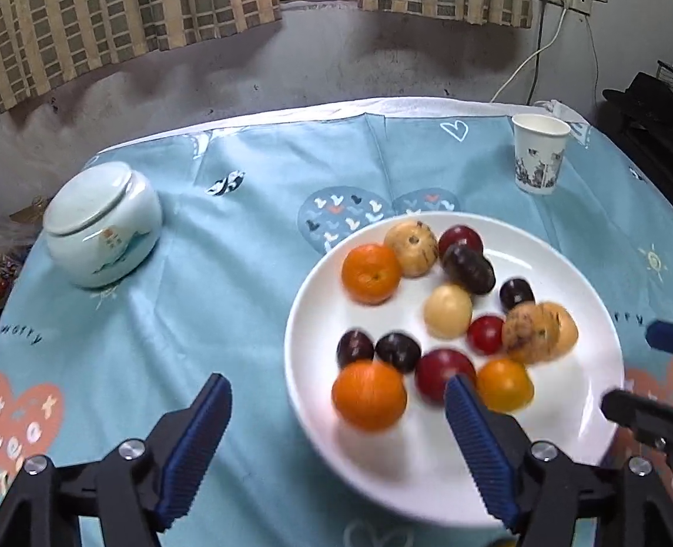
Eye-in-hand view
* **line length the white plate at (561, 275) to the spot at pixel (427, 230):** 12.7 cm.
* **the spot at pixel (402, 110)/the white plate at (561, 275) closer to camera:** The white plate at (561, 275).
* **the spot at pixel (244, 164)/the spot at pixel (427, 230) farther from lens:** The spot at pixel (244, 164).
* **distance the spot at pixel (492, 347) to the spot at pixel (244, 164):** 34.4 cm.
